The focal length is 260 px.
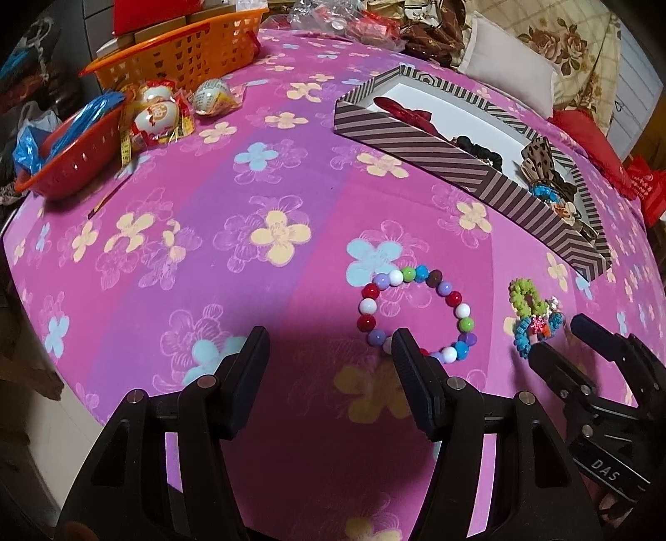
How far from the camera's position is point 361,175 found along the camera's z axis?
198 millimetres

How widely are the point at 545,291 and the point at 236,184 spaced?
0.891 feet

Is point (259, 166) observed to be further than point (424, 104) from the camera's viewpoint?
No

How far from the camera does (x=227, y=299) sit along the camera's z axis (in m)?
0.139

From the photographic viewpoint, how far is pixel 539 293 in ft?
0.525

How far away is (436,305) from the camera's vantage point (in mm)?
148

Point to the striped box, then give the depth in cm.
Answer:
(421, 142), 18.8 cm

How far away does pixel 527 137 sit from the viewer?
27.2 centimetres

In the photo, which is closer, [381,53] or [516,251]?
[516,251]

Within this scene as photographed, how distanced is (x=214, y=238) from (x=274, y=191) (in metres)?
0.057

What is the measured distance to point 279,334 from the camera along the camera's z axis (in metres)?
0.133

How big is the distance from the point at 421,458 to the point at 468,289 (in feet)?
0.366

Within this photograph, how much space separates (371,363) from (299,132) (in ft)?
0.705

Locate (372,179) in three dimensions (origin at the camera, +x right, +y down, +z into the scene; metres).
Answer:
(0.035, -0.076, 0.198)

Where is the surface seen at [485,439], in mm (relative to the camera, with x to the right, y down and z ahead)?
(93, 100, 108)

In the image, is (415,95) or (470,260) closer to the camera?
(470,260)

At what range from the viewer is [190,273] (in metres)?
0.145

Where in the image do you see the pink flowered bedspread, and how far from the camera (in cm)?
(217, 200), 17.4 cm

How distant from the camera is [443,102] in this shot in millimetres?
304
